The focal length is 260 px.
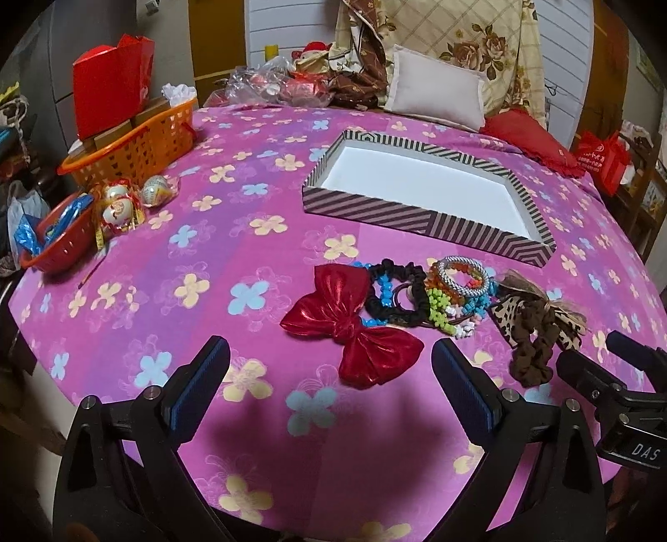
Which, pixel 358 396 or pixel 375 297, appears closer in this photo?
pixel 358 396

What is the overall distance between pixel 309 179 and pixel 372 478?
11.90 inches

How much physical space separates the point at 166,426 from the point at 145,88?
0.615 m

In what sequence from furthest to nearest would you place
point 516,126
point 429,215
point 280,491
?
point 516,126
point 429,215
point 280,491

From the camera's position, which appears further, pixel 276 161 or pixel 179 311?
pixel 276 161

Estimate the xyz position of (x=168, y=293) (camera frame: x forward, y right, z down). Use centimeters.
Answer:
(22.2, -16.2, 2.1)

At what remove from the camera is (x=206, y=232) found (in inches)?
11.07

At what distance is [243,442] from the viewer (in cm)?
14.1

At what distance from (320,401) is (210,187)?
33.7 centimetres

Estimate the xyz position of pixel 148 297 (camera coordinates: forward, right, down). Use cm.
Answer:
(21.7, -18.8, 2.6)

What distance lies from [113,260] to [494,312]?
0.445 m

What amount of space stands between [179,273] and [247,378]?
0.141m

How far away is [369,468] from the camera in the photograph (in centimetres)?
13.2

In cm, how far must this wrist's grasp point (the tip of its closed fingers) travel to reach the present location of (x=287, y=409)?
7.4

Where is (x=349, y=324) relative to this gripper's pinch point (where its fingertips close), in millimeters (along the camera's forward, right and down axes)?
(54, 15, 3)

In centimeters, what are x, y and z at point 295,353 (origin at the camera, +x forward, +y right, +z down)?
(18.9, -2.6, 6.2)

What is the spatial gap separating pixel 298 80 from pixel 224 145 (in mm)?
549

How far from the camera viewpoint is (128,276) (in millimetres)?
234

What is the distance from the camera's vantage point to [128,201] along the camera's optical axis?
28.0 centimetres

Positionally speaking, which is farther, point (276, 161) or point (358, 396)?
point (276, 161)

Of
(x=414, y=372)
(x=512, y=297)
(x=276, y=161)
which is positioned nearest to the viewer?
(x=414, y=372)

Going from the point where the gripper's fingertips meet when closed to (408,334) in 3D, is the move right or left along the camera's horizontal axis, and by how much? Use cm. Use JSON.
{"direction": "right", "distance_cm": 6.0}

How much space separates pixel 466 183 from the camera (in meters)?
0.375

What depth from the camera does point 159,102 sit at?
0.356 metres

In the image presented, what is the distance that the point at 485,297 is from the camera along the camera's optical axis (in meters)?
0.208

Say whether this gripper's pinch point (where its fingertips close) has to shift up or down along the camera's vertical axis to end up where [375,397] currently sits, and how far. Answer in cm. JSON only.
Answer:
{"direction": "down", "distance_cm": 5.5}

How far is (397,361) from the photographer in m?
0.174
